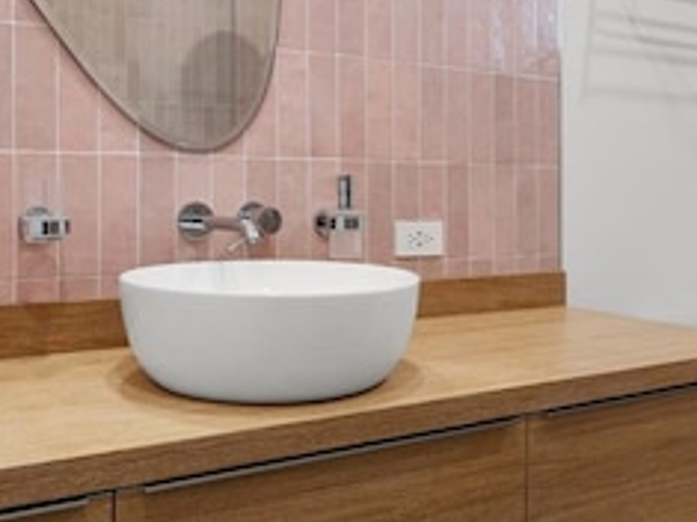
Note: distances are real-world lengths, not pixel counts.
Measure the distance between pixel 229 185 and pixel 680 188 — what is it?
1.23 m

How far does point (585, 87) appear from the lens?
6.56 feet

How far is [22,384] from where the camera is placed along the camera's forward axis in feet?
3.74

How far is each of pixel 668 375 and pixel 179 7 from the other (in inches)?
38.6

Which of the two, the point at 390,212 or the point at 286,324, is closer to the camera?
the point at 286,324

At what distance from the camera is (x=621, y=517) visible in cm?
127

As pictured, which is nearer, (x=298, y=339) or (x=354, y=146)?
(x=298, y=339)

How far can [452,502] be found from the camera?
1.10 metres

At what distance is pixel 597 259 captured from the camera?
203 centimetres

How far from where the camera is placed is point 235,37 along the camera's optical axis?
1.51 m

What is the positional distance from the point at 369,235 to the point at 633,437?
2.04 feet

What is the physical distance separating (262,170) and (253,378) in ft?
2.05

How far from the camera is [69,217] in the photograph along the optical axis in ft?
4.48

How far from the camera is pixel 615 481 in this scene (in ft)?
4.14

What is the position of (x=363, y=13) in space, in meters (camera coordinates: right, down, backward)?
(0.03, -0.48, -1.66)

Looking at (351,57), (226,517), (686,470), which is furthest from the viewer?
(351,57)

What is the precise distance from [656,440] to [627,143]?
963 mm

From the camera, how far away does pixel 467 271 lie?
182cm

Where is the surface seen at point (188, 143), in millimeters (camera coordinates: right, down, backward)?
(-276, -203, -1470)

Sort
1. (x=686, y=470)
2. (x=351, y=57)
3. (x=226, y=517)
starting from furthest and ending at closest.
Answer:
(x=351, y=57) > (x=686, y=470) > (x=226, y=517)

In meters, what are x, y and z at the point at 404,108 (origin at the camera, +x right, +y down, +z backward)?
(0.11, -0.31, -1.72)

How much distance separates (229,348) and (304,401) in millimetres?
113

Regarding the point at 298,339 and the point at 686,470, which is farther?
the point at 686,470
